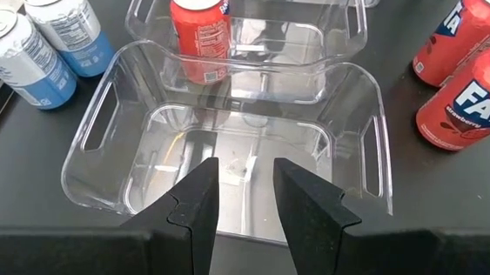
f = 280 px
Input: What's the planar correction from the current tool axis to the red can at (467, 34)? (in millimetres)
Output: Go 252mm to the right and 41mm up.
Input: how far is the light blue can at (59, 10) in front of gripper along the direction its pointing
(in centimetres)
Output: Roughly 22.7cm ahead of the tips.
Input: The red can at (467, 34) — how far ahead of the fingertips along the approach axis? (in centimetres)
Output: I'd say 22.1cm.
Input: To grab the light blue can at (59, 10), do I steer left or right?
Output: Left, as far as I can tell.
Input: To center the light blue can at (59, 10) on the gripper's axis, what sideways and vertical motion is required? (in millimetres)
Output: Move 189mm to the left and 65mm up.
